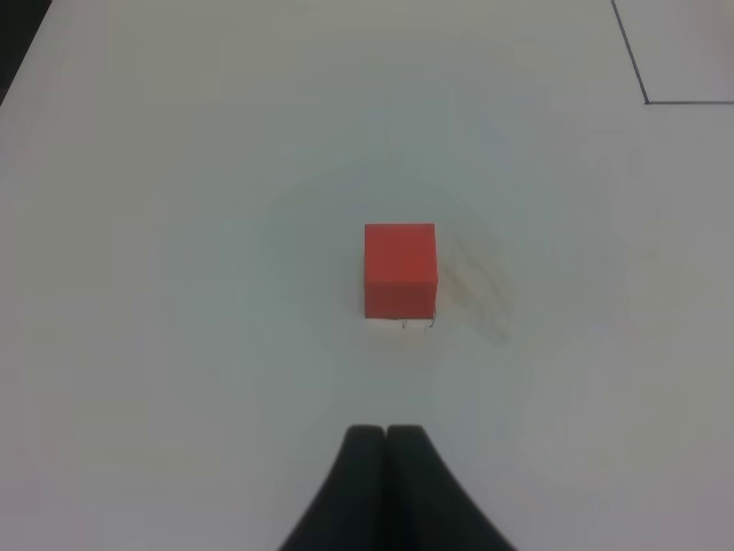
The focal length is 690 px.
Operator: how far is it the spot at pixel (x=336, y=533) to the spot at pixel (x=103, y=25)
Use cm. Reply in plain English.
Robot: 53.8 cm or so.
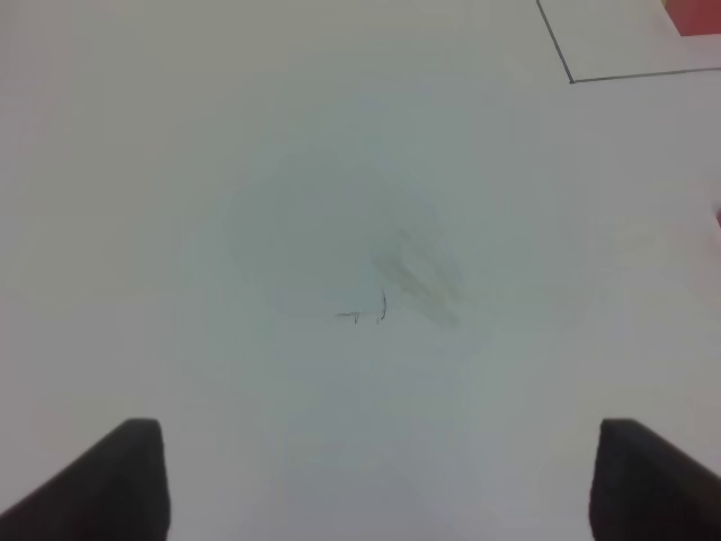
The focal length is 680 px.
Operator: how far is it the spot at pixel (x=624, y=461) to the spot at pixel (x=524, y=98)
Use cm. Reply in plain English.
Robot: 42.1 cm or so.
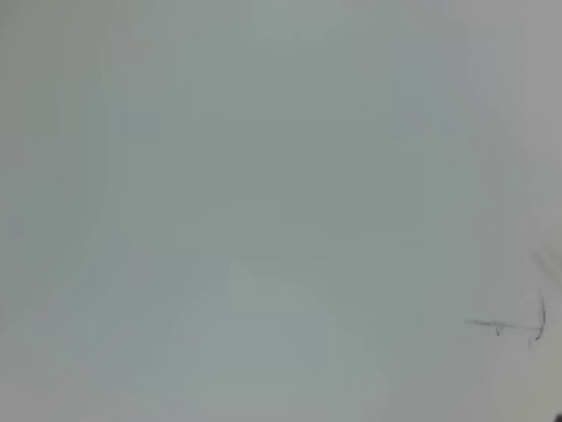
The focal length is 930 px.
Operator: how far is it the spot at pixel (x=187, y=401) to the spot at pixel (x=90, y=62)
Use cm. Reply in plain English.
Robot: 20.4 cm or so.
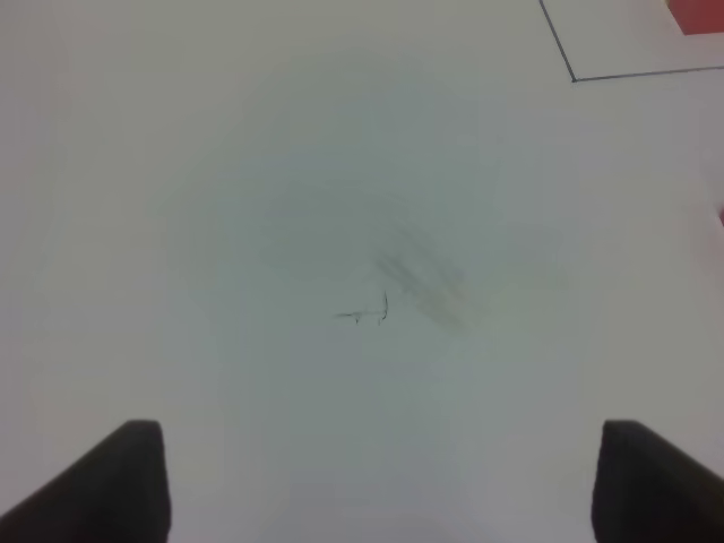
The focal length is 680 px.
Operator: how far is it the spot at pixel (x=243, y=67) to the spot at pixel (x=389, y=137)
Use cm. Reply in plain English.
Robot: 12.8 cm or so.
